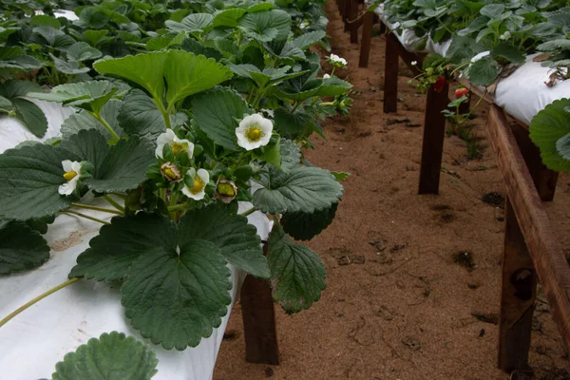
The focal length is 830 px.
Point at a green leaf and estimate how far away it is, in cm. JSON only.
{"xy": [166, 234], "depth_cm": 72.8}
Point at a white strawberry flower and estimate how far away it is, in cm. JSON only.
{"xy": [173, 143], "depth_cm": 71.3}
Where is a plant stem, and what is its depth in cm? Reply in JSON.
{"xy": [96, 208], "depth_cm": 77.3}
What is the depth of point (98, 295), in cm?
71.5
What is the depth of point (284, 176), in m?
0.809
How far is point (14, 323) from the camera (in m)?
0.693
